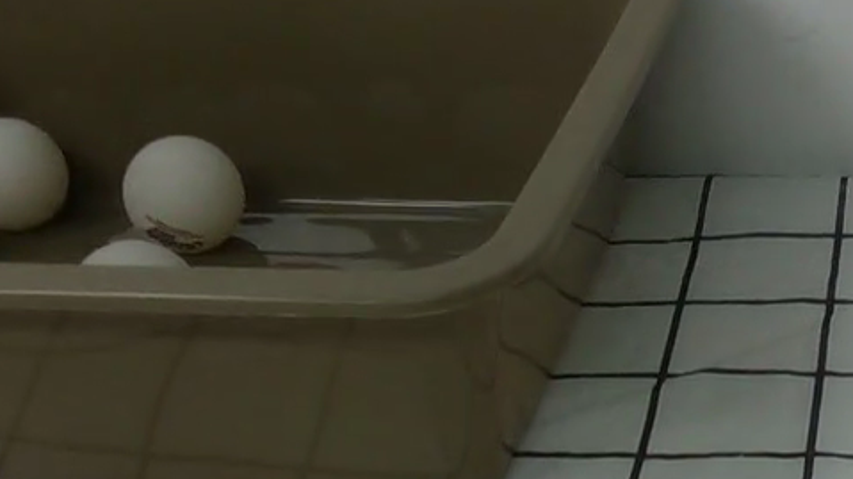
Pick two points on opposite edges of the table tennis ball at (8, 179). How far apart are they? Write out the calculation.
Real size: about 4.0 cm
Edges: (8, 118), (8, 230)
Size in the image = 230 - 118 = 112 px
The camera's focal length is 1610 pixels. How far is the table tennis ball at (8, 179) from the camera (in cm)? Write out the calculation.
Distance = focal length * real size / size in the image = 1610 * 4.0 / 112 = 57.5 cm
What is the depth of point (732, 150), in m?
0.584
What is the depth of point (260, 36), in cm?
57.2
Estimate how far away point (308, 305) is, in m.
0.370
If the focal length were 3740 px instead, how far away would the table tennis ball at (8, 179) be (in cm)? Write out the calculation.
Distance = focal length * real size / size in the image = 3740 * 4.0 / 112 = 133.6 cm
